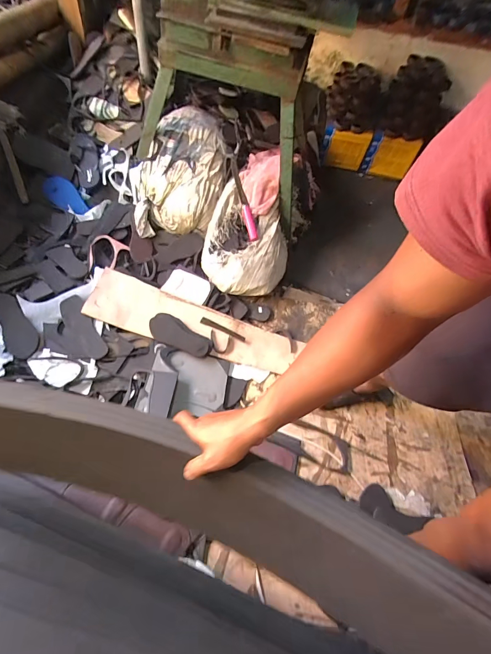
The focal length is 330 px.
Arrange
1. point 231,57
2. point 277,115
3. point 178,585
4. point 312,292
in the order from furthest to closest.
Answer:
1. point 277,115
2. point 312,292
3. point 231,57
4. point 178,585

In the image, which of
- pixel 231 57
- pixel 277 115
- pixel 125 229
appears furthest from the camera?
pixel 277 115

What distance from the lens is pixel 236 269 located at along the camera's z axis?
1232 millimetres

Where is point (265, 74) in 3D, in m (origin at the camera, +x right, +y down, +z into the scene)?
(0.063, -0.832, 1.082)

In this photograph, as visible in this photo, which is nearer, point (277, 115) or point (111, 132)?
point (111, 132)

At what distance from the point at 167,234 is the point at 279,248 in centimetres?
45.9

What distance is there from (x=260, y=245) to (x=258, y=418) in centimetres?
98.5

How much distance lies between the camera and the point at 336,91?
5.604ft

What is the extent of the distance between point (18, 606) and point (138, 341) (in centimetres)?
71.2

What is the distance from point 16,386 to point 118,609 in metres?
0.486

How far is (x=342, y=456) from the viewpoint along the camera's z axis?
1.059 m

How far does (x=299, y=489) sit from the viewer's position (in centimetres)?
43.7

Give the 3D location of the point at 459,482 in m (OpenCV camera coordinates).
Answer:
(0.657, 0.480, 1.053)

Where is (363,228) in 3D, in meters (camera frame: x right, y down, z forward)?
(0.607, -0.513, 1.745)

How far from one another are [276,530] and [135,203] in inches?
48.34

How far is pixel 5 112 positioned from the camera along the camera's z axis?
3.708ft

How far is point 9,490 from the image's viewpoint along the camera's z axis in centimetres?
73.6

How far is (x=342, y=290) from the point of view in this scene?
1466 millimetres

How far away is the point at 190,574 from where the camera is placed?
74.9 cm

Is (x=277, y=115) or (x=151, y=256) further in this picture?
(x=277, y=115)

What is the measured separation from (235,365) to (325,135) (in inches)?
54.72

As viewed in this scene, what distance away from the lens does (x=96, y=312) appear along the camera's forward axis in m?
1.101

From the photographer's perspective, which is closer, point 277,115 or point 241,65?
point 241,65
